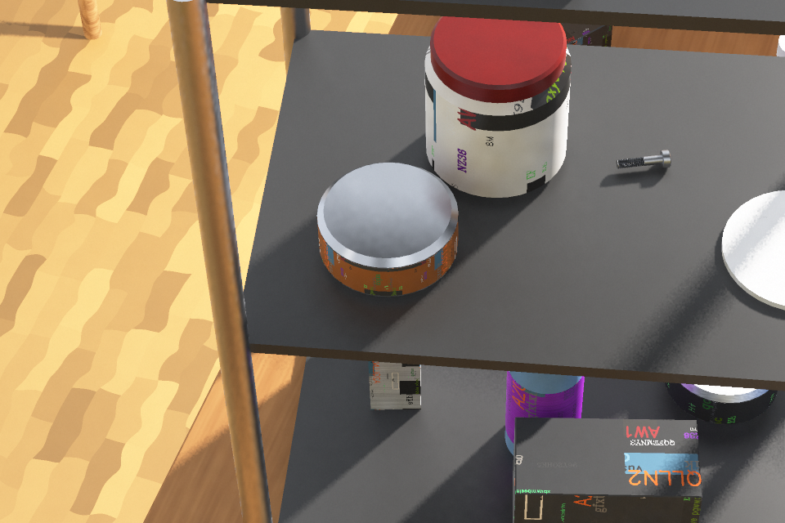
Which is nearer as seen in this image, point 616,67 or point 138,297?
point 616,67

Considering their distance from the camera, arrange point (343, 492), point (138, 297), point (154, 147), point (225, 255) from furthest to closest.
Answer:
point (154, 147) > point (138, 297) > point (343, 492) > point (225, 255)

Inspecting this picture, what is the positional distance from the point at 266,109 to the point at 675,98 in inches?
69.65

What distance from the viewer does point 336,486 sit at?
1.45 m

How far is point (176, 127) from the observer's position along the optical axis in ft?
9.88

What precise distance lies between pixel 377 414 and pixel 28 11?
1.86 m

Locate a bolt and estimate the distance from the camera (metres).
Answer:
(647, 161), 1.260 metres

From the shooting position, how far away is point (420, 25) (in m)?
1.78

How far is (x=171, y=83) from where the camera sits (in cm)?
307.2

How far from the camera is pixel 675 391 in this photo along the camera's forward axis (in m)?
1.48

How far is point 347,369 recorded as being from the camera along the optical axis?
151.9 cm

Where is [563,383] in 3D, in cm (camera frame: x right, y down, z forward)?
(11.8, 8.4, 138.3)

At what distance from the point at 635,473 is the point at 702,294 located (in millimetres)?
203

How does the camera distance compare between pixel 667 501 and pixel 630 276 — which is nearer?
pixel 630 276

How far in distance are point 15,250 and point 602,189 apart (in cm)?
173.8

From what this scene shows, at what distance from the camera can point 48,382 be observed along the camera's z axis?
270.7 centimetres

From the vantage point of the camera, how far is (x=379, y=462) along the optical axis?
4.802 feet

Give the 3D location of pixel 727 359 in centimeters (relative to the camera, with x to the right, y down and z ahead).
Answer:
(19.5, 5.7, 116.8)

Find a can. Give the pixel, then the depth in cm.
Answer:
(388, 229), 119.2 cm
